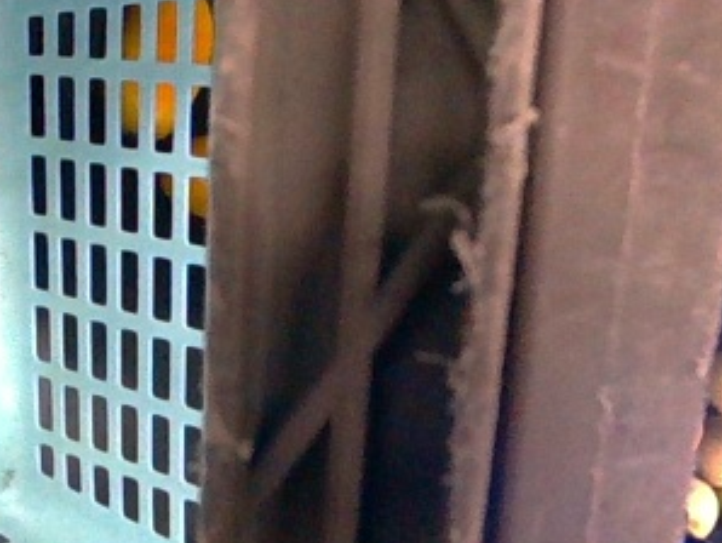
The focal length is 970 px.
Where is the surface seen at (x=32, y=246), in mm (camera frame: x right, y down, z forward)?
(-117, -9, 340)

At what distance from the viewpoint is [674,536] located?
0.075 metres

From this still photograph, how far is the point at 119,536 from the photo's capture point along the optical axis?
0.334 metres

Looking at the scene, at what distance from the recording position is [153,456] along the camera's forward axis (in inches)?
12.66

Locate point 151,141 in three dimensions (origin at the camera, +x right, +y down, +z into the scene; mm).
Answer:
(-63, -39, 293)

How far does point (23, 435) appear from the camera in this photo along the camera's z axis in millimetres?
360

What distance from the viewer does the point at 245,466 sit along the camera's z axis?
0.073 meters

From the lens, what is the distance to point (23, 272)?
0.342 meters

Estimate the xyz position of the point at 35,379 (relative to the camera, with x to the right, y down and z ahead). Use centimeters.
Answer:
(-12.1, 4.0, 35.1)

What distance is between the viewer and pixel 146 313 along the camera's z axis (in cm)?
30.9

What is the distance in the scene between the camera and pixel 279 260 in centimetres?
7.3

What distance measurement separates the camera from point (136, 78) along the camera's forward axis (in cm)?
29.2
